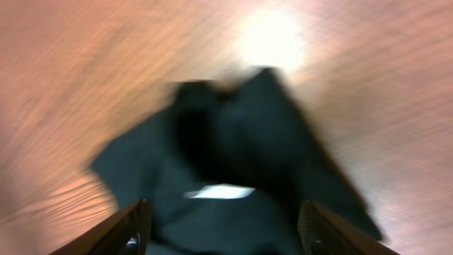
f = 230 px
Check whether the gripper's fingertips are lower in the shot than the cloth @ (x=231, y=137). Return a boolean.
True.
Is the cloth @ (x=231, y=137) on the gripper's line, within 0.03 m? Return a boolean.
True
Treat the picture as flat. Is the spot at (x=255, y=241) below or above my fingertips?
Below.
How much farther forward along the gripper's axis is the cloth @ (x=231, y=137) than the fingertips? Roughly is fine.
0.10 m.
